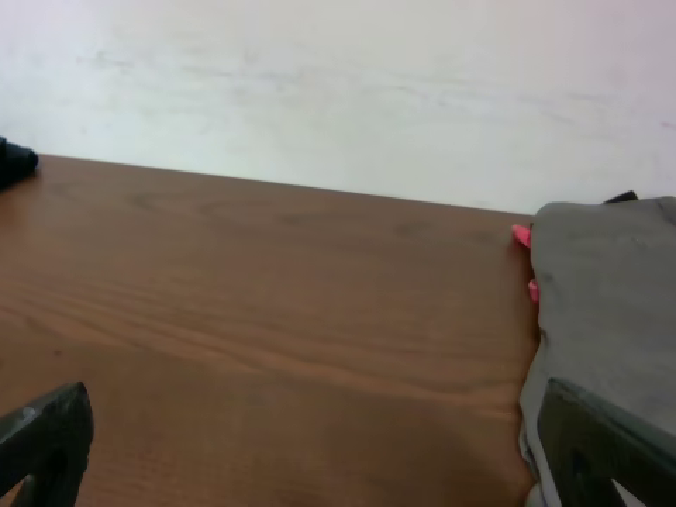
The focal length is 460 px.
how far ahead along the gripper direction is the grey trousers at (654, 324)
Along where the gripper points, the separation between its tips and the grey trousers at (654, 324) is 22.9 centimeters.
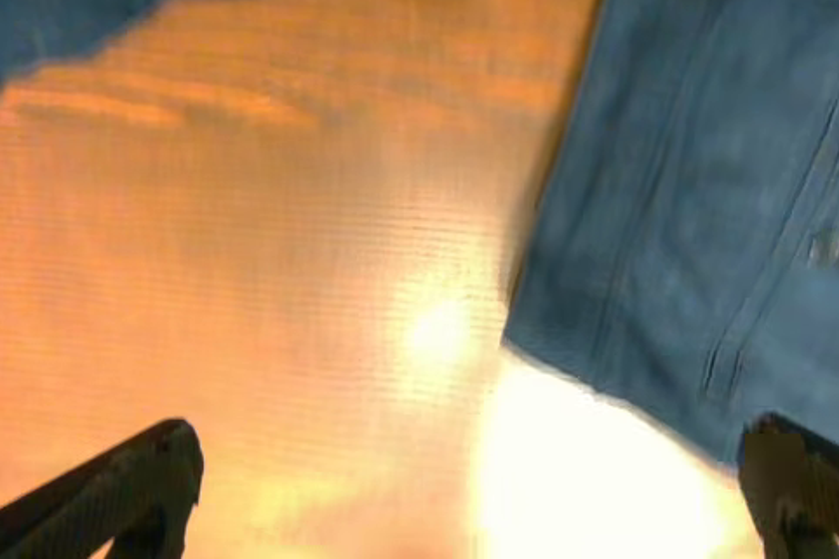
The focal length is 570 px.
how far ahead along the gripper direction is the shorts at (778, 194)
Along where the gripper points, the separation between its tips and the shorts at (778, 194) is 14.4 centimeters.
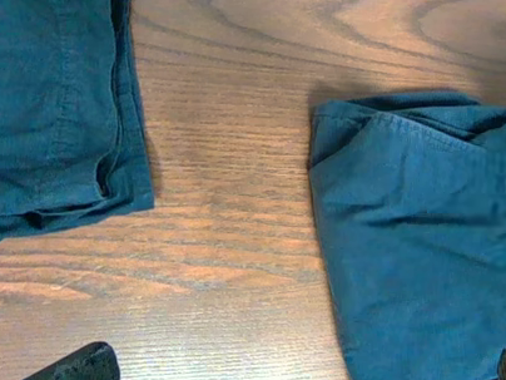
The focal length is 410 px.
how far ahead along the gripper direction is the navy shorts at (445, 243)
Along where the gripper points, the separation between its tips and the navy shorts at (445, 243) is 21.5 centimeters.
